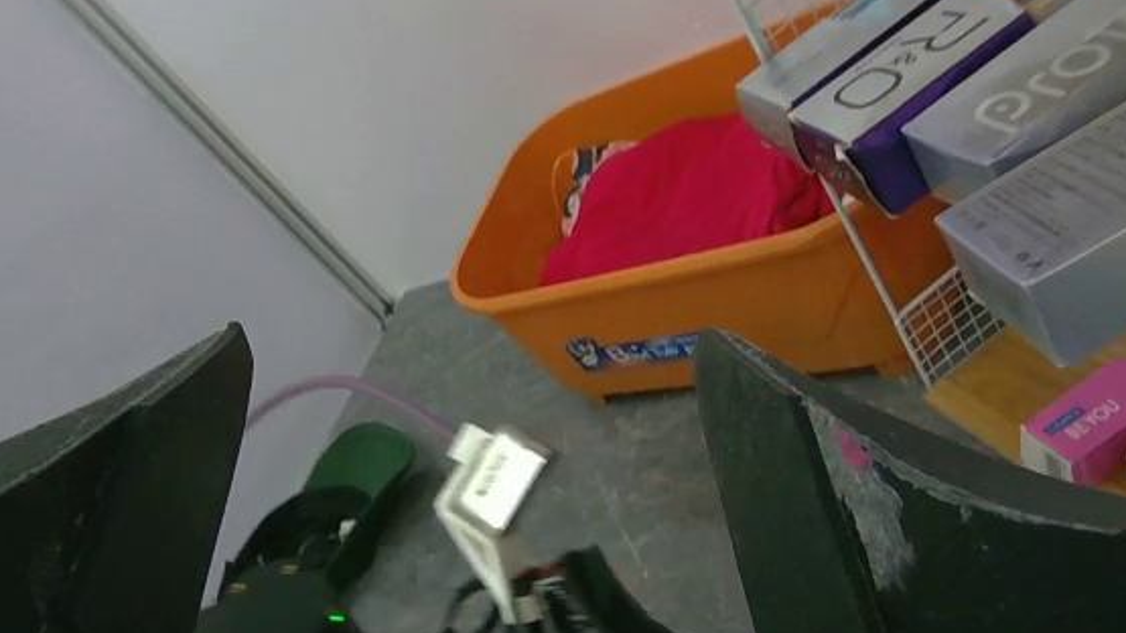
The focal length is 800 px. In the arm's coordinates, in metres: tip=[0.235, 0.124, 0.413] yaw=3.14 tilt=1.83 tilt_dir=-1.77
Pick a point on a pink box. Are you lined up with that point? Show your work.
Pink box: at (1078, 439)
Where the gripper would land if lowered vertically: (719, 616)
Error right in the image ≈ 0.134 m
Error up in the image ≈ 0.176 m
Image right, in the arm's axes = (cos(yaw), sin(yaw)) = (cos(3.14), sin(3.14)) = (-1.000, 0.002)
Image up, in the arm's axes = (-sin(yaw), cos(yaw)) = (-0.002, -1.000)
Move = error right × image right + error up × image up = 0.134 × (-1.000, 0.002) + 0.176 × (-0.002, -1.000) = (-0.134, -0.176) m
Goal = tip + move = (0.235, 0.124) + (-0.134, -0.176) = (0.101, -0.052) m
Length of the move = √((-0.134)² + (-0.176)²) = 0.221 m
Lined up (within 0.02 m)? 0.221 ≥ 0.02, so no
